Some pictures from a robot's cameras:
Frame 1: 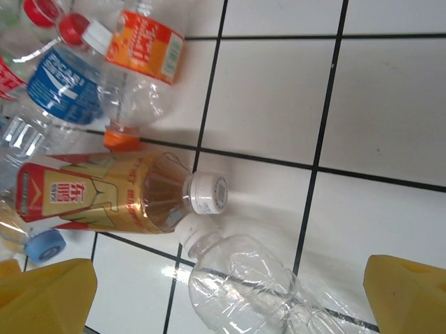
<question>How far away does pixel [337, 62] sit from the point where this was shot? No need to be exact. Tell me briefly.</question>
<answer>The distance between the lens and pixel [337, 62] is 20 cm.</answer>
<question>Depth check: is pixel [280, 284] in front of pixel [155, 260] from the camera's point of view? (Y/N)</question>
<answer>Y</answer>
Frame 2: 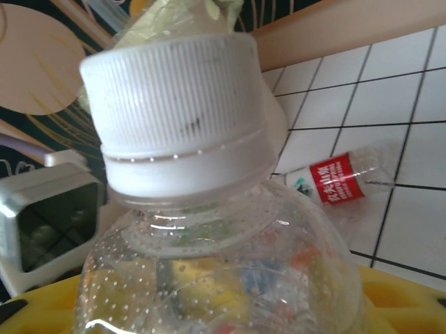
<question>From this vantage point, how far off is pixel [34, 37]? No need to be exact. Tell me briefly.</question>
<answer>The distance between the lens and pixel [34, 37] is 65 cm.</answer>
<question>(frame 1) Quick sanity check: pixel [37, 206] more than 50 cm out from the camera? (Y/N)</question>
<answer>N</answer>
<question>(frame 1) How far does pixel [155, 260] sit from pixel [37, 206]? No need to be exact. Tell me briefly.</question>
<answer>Pixel [155, 260] lies at a distance from pixel [37, 206] of about 11 cm.</answer>
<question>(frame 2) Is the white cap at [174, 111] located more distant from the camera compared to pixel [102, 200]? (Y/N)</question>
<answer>N</answer>
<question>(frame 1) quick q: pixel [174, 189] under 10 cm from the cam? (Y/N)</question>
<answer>N</answer>
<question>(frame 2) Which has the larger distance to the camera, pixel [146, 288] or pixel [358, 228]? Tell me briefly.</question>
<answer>Comparing pixel [358, 228] and pixel [146, 288], the more distant object is pixel [358, 228].</answer>
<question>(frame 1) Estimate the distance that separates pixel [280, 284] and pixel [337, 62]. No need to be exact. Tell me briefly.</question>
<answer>The actual distance between pixel [280, 284] and pixel [337, 62] is close to 17 cm.</answer>
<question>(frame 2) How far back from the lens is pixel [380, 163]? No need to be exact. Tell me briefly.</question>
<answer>The distance between the lens and pixel [380, 163] is 33 cm.</answer>
